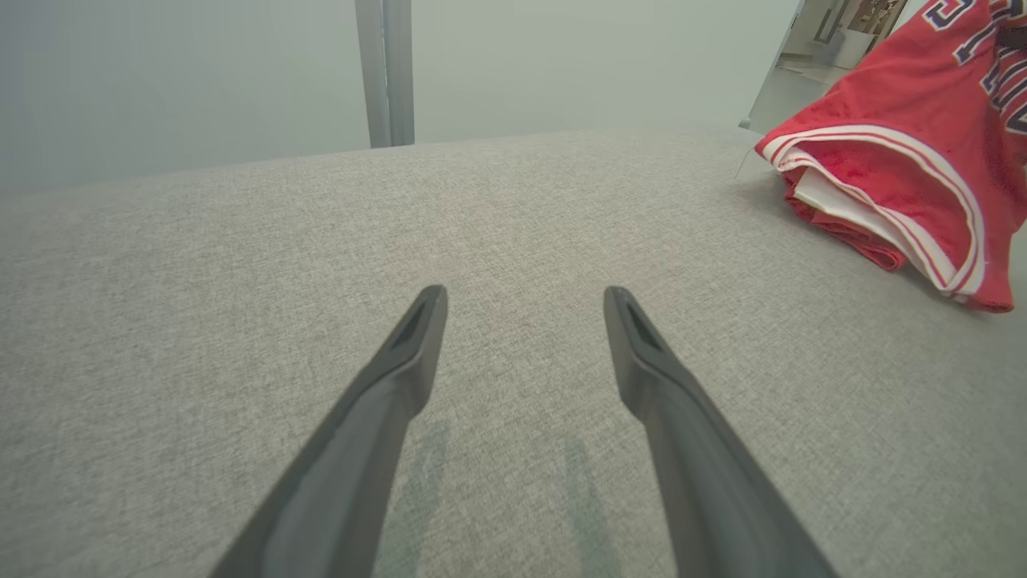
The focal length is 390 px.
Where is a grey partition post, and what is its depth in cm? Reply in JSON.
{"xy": [385, 73], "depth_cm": 57.0}
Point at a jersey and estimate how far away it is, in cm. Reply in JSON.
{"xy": [907, 161], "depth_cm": 26.9}
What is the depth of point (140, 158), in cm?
46.2
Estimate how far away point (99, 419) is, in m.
0.12
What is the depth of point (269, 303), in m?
0.17
